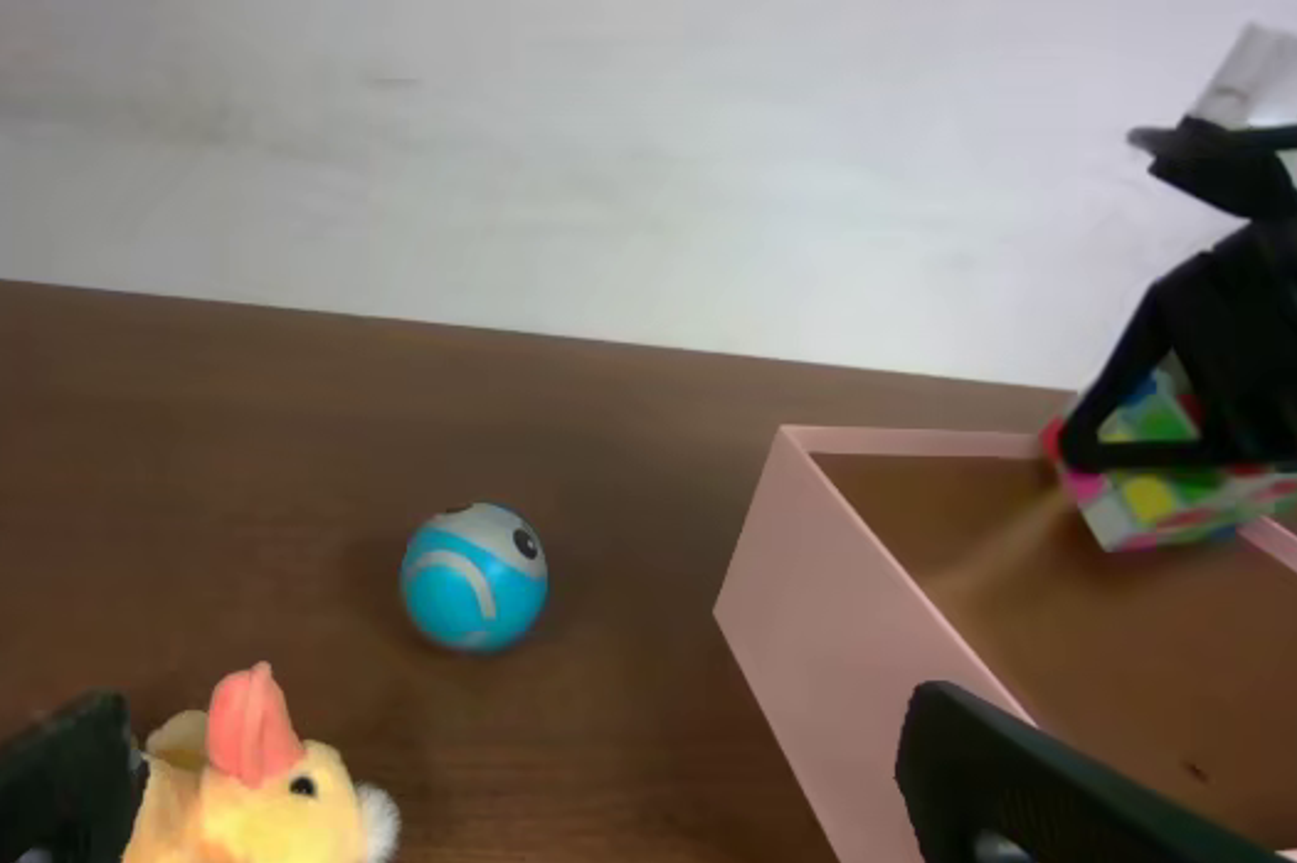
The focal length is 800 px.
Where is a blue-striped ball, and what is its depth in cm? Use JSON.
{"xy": [472, 575], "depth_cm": 29.7}
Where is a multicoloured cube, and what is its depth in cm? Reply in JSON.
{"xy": [1157, 506], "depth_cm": 28.6}
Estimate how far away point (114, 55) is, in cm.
51.2
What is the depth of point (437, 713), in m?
0.300
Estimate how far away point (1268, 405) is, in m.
0.236
